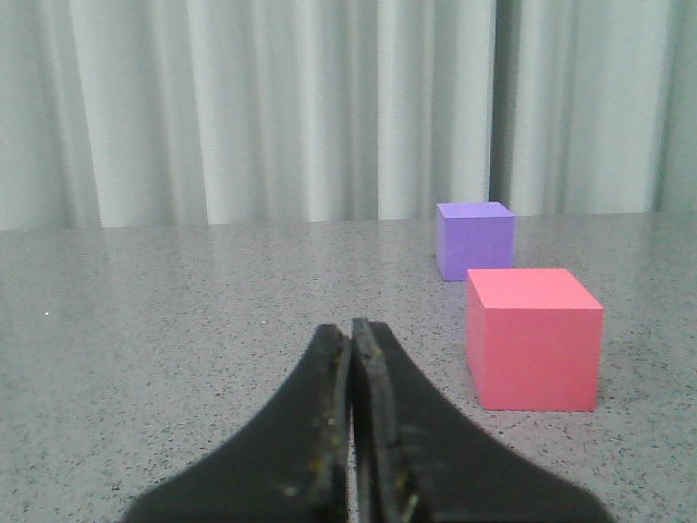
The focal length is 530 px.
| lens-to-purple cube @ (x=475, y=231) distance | 47 cm |
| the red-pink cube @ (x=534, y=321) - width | 8 cm |
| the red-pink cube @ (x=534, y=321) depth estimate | 28 cm |
